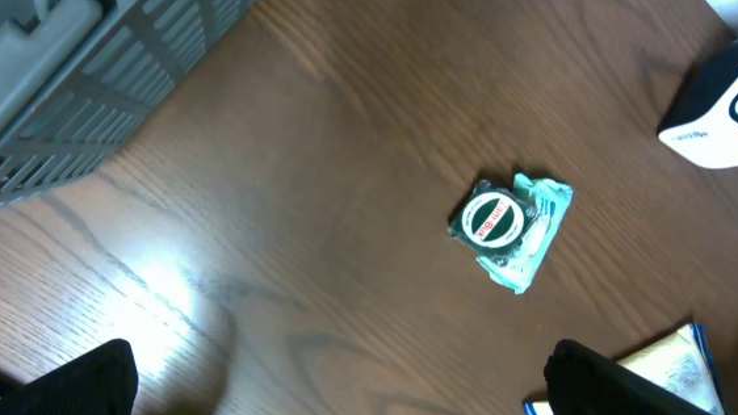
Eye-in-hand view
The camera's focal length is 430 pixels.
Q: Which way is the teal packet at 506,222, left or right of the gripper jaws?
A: right
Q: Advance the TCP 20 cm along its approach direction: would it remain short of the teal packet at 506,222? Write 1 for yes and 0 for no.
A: 1
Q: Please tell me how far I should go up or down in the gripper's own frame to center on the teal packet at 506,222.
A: down 11.5 cm
